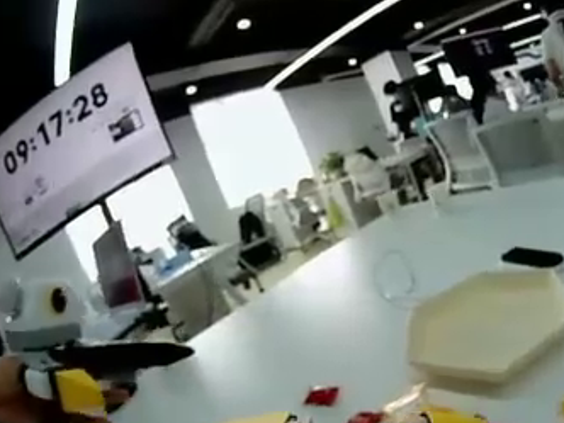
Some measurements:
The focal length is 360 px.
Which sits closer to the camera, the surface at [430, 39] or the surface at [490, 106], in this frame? surface at [490, 106]
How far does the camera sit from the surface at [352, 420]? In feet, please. 1.0
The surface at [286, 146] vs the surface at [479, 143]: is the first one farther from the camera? Yes.
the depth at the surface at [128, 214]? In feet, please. 15.2
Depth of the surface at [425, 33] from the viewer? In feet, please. 17.8
